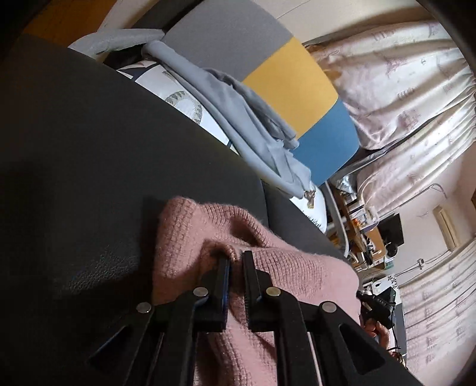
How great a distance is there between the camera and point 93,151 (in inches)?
4.29

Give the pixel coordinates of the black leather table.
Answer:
(74,154)

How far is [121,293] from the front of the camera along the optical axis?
3.37 inches

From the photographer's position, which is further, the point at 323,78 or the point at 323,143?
the point at 323,143

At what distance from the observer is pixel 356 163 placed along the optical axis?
111.4cm

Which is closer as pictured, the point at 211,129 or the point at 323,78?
the point at 211,129

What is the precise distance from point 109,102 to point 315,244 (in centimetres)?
43.0

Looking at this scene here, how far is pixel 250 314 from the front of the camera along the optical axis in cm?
6.9

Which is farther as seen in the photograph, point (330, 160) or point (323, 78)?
point (330, 160)

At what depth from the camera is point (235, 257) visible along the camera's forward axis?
11.0 centimetres

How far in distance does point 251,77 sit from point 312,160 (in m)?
0.523

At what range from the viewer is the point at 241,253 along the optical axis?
115 millimetres

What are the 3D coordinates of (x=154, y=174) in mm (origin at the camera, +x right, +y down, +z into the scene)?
(-70, -29, 147)

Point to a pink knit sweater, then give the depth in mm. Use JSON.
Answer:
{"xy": [190, 231], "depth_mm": 113}

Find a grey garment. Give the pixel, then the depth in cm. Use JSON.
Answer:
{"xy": [238, 113], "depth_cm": 50.8}

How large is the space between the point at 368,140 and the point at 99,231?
131.2 centimetres

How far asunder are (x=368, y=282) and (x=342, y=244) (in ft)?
8.014

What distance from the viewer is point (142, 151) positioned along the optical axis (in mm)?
147

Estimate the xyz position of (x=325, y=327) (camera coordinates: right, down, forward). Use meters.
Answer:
(0.036, 0.048, 0.055)

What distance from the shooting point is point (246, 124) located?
0.526 meters
